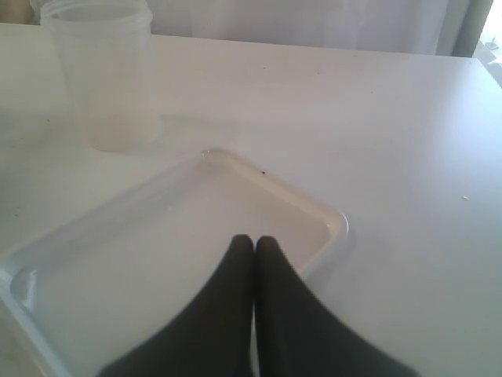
**Question:** Which side of the frame should the arm head for if it wants to avoid the frosted plastic cup: right or left?
**Answer:** right

**Question:** If air were blown at the frosted plastic cup from the outside inward toward the photo's middle, which way would the frosted plastic cup be pushed, left or right?
**Answer:** right

